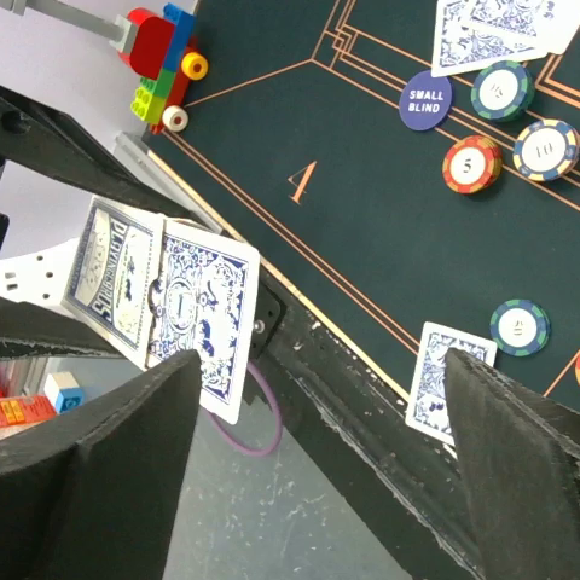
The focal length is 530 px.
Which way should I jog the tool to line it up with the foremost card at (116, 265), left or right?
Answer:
Left, I think.
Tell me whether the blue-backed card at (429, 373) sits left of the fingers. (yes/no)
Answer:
no
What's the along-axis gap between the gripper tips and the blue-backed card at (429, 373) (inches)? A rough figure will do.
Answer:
I'd say 6 inches.
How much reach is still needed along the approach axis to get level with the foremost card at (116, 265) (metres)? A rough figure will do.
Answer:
Something like 0.09 metres.
